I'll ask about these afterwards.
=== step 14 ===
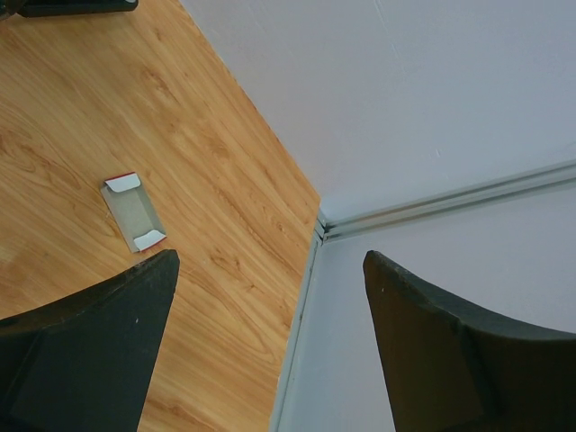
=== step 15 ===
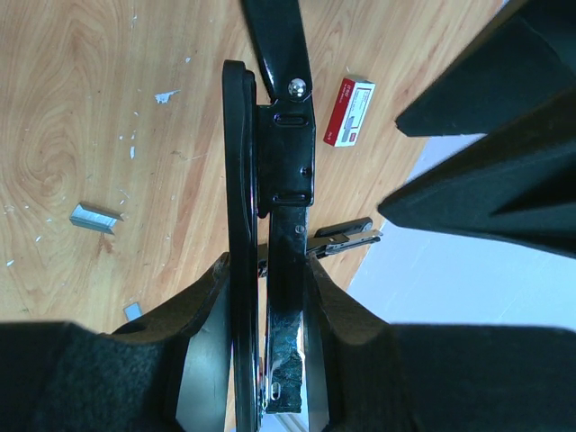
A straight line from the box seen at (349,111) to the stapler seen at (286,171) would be 25.7 cm long.
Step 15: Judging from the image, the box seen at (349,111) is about 7.1 cm long.
